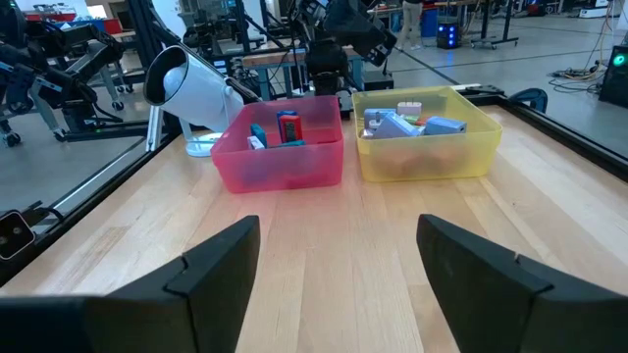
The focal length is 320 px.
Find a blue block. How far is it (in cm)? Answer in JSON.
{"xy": [442, 126], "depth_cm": 48.4}
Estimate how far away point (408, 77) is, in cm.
383.2
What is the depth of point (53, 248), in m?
0.392
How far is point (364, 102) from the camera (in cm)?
62.5
